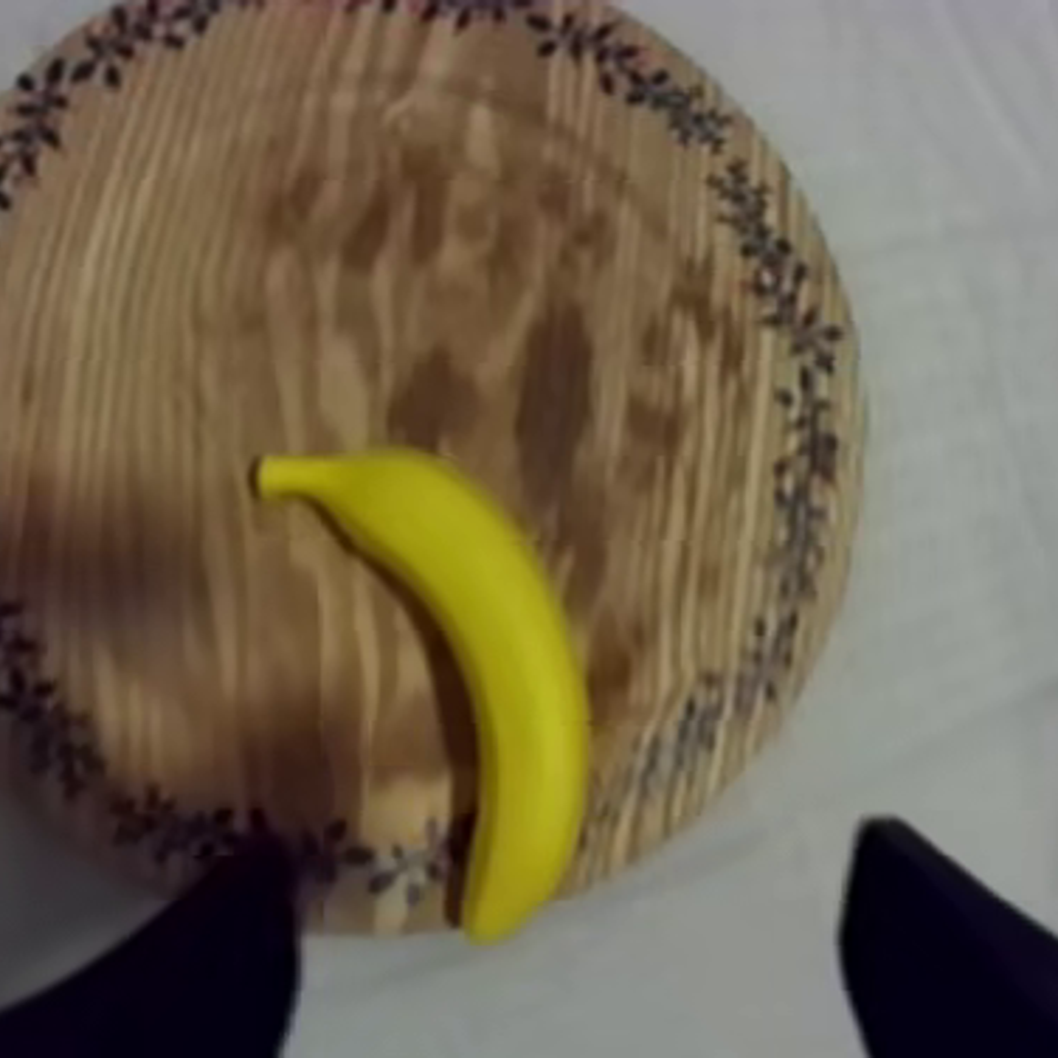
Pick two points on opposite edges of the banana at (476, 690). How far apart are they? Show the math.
Actual size ≈ 14.3 cm
Edge pixels: (366, 455), (563, 875)
Size in the image = √((563 − 366)² + (875 − 455)²) = 464 px
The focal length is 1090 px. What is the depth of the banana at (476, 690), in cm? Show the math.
Depth = focal length × actual size / size in the image = 1090 × 14.3 / 464 = 33.6 cm
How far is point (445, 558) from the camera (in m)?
0.329
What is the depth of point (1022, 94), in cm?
43.6
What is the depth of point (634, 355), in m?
0.367
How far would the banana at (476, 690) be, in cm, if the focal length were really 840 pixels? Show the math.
Depth = focal length × actual size / size in the image = 840 × 14.3 / 464 = 25.9 cm
